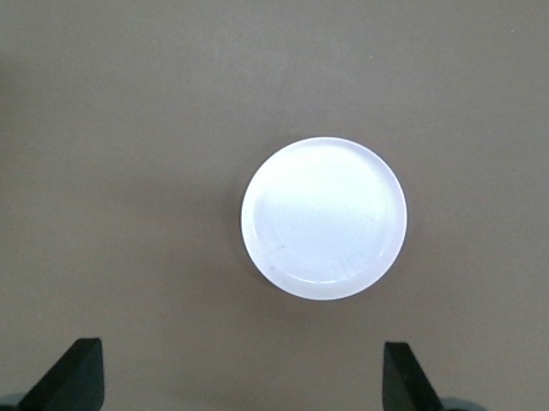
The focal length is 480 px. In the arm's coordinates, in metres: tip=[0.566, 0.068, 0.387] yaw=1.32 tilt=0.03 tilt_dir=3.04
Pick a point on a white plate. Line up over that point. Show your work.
White plate: at (324, 214)
Where the gripper would land: (268, 202)
Error right in the image ≈ 0.064 m
Error up in the image ≈ -0.016 m
Image right, in the arm's axes = (cos(yaw), sin(yaw)) = (cos(1.32), sin(1.32)) = (0.248, 0.969)
Image up, in the arm's axes = (-sin(yaw), cos(yaw)) = (-0.969, 0.248)
Move = error right × image right + error up × image up = 0.064 × (0.248, 0.969) + (-0.016) × (-0.969, 0.248) = (0.031, 0.058) m
Goal = tip + move = (0.566, 0.068) + (0.031, 0.058) = (0.597, 0.126) m
Distance to move = √(0.031² + 0.058²) = 0.066 m
Lined up to begin with (within 0.02 m)? 0.066 ≥ 0.02, so no
